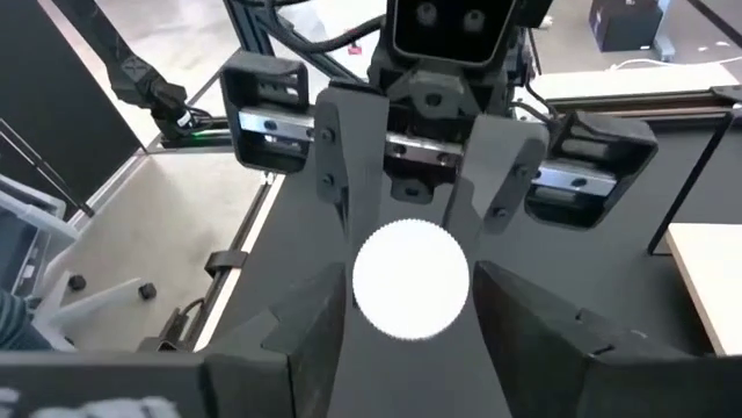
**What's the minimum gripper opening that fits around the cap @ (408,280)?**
I'd say 1.0 inches.

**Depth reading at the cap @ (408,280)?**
The camera is 3.3 inches from the cap @ (408,280).

